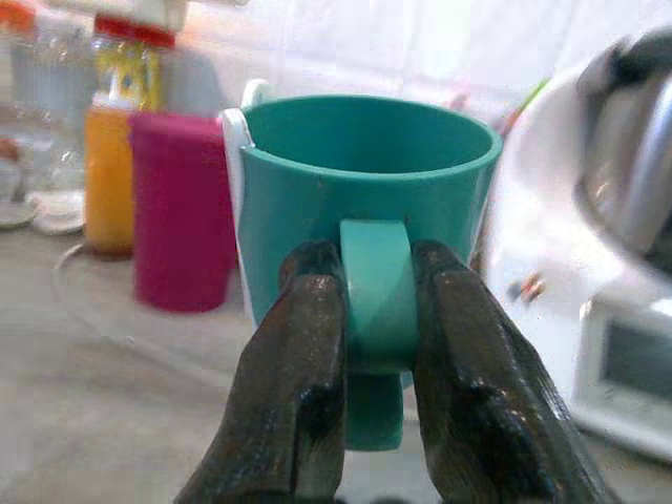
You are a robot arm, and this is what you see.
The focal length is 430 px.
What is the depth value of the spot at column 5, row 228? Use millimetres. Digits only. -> 462
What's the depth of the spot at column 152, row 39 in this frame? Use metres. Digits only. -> 0.516
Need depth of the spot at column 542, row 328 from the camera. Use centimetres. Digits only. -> 32.0
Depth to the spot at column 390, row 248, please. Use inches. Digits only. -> 3.4
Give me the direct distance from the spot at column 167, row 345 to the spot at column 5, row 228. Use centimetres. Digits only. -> 28.5
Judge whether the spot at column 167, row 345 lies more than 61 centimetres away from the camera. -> No.
